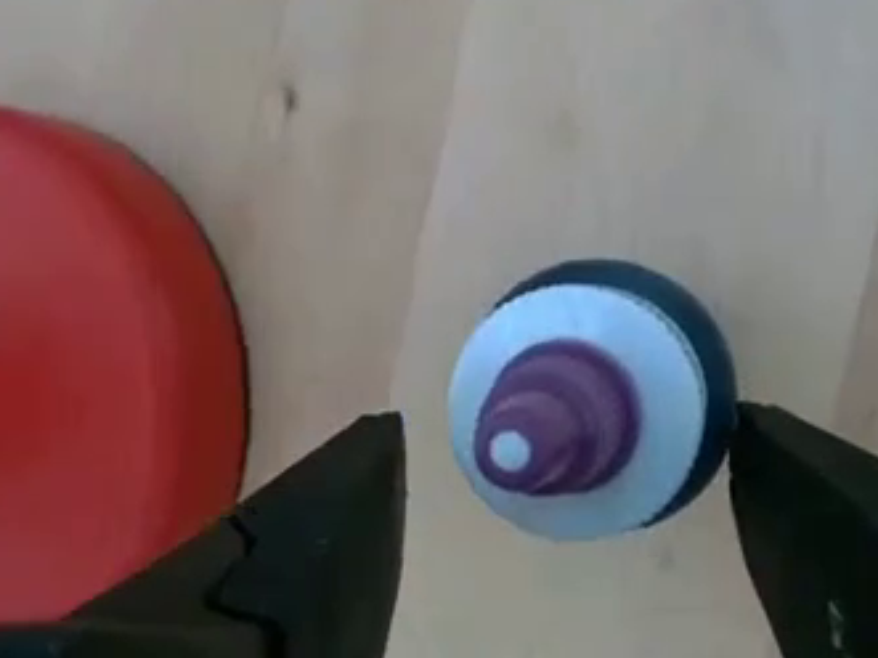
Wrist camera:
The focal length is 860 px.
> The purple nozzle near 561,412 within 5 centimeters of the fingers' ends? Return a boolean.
True
